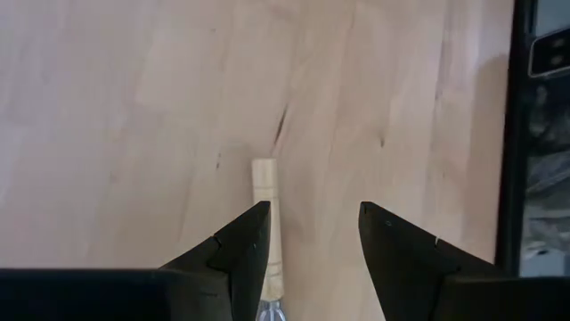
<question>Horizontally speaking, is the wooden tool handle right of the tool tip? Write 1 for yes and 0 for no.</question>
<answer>0</answer>
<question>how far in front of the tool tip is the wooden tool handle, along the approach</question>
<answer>9.0 cm</answer>
